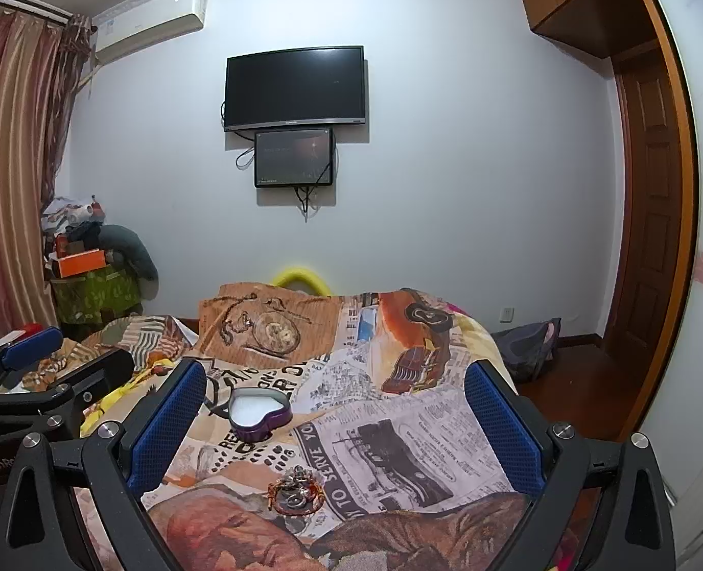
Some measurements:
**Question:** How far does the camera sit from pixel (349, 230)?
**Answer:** Approx. 161.4 centimeters.

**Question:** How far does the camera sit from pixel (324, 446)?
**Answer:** Approx. 37.7 centimeters.

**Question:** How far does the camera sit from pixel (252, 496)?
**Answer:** Approx. 27.5 centimeters.

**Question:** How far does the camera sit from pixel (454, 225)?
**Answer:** Approx. 159.8 centimeters.

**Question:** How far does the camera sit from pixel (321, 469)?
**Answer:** Approx. 33.2 centimeters.

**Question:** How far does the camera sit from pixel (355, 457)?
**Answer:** Approx. 35.9 centimeters.

